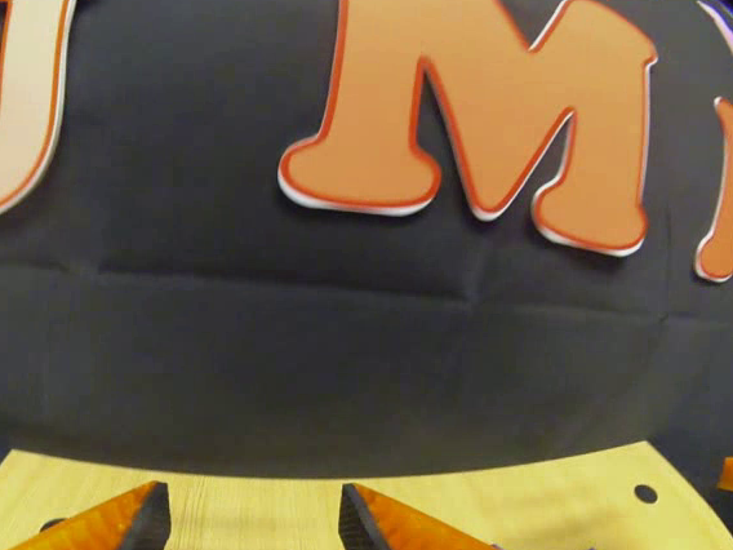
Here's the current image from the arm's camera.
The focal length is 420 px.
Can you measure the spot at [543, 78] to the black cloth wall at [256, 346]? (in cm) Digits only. 38.1
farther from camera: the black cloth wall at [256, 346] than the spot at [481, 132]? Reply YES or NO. YES.
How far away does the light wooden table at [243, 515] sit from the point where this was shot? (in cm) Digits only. 37.9
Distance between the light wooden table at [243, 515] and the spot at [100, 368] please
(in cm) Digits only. 25.3
